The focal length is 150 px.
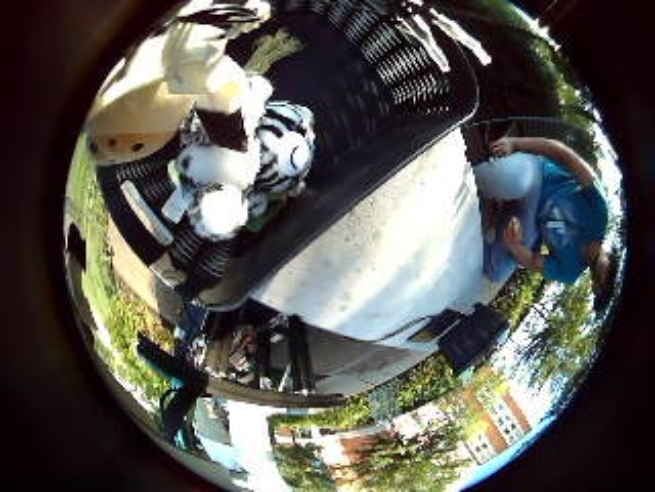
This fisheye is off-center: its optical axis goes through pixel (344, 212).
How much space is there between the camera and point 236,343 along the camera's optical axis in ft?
1.08

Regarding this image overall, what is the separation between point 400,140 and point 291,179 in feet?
0.36

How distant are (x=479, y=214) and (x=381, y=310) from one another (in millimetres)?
443

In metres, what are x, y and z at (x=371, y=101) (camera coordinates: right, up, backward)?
(0.044, 0.188, -0.187)

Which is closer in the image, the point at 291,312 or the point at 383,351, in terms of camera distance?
the point at 291,312

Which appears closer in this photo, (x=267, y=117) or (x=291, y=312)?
(x=267, y=117)

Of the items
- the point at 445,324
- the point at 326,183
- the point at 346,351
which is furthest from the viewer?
the point at 346,351

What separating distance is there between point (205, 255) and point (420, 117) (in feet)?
0.98

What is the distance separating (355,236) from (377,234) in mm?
47

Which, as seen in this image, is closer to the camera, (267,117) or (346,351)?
(267,117)

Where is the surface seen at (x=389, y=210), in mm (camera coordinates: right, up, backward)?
(90, 32, -281)

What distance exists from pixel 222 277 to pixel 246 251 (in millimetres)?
46

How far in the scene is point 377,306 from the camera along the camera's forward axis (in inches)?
15.71

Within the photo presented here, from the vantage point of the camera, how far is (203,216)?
7.6cm

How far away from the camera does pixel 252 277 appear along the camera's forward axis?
11.9cm

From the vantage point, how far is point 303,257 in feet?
0.89

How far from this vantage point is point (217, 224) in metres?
0.08

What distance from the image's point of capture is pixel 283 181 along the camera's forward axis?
0.446 ft

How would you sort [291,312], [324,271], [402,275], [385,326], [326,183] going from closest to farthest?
[326,183] → [324,271] → [291,312] → [402,275] → [385,326]

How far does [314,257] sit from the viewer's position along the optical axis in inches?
10.92

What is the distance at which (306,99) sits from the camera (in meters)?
0.17

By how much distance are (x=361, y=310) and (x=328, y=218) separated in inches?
14.65

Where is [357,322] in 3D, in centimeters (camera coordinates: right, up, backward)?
(4.5, -28.4, -41.4)
